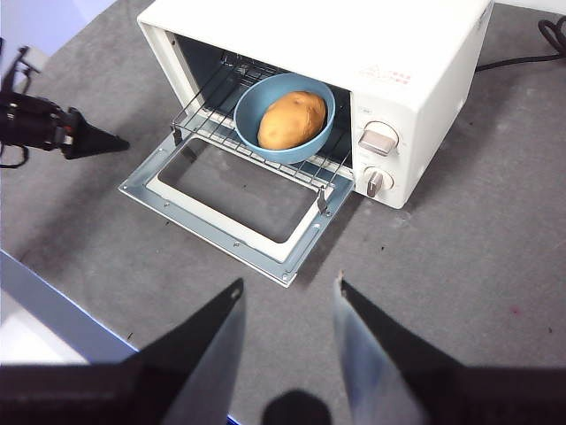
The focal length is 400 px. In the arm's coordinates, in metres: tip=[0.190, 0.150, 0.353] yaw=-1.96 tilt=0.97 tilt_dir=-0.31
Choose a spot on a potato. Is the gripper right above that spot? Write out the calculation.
Potato: at (292, 119)
Spot straight below the gripper: (320, 422)
Gap right in the picture ≈ -0.018 m
Gap up in the picture ≈ 0.283 m
Picture right, in the arm's axes = (cos(yaw), sin(yaw)) = (cos(-1.96), sin(-1.96)) = (-0.379, -0.925)
Picture up, in the arm's axes = (-sin(yaw), cos(yaw)) = (0.925, -0.379)
Move = gap right × picture right + gap up × picture up = -0.018 × (-0.379, -0.925) + 0.283 × (0.925, -0.379) = (0.269, -0.091) m
New position = tip + move = (0.190, 0.150) + (0.269, -0.091) = (0.459, 0.059) m
Length of the move = √(0.269² + (-0.091)²) = 0.284 m
Lined up (within 0.02 m)? 0.284 ≥ 0.02, so no
